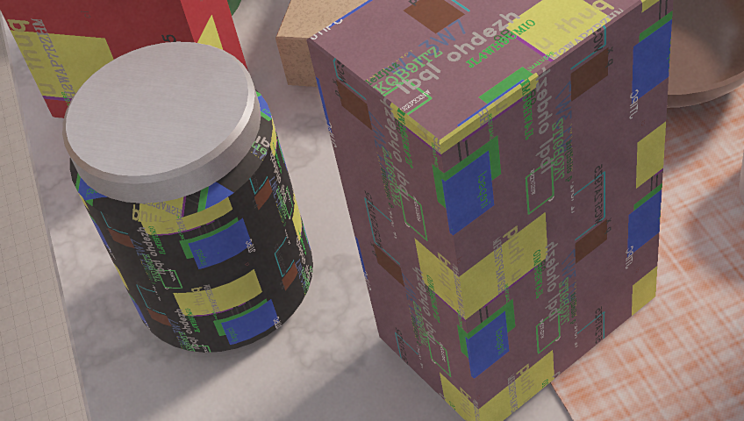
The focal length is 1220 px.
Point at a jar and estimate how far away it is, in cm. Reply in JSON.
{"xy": [190, 195], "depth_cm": 45.3}
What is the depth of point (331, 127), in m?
0.42
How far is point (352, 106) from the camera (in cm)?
39.0
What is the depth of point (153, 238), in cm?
46.1
